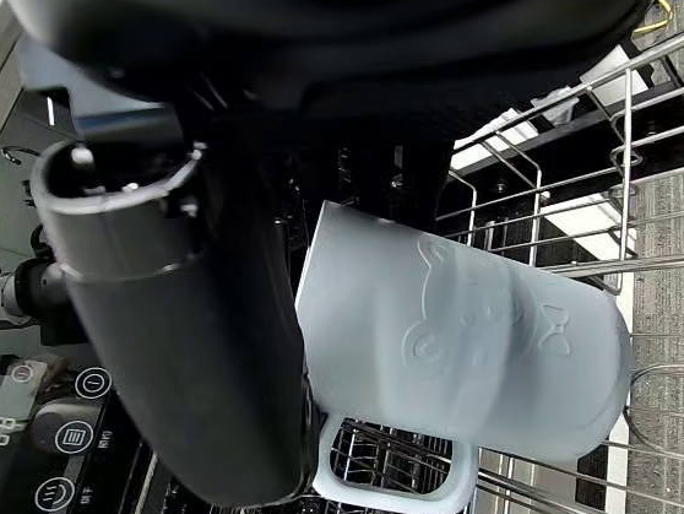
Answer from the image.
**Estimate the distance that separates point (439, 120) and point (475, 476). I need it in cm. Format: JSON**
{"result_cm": 10}

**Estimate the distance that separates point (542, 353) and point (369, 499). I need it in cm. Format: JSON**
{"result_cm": 7}

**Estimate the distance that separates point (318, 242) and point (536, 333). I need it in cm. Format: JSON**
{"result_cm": 7}

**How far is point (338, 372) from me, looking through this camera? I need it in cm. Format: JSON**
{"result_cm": 10}

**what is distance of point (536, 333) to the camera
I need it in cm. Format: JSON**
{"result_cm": 11}

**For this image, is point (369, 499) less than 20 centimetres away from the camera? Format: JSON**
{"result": true}

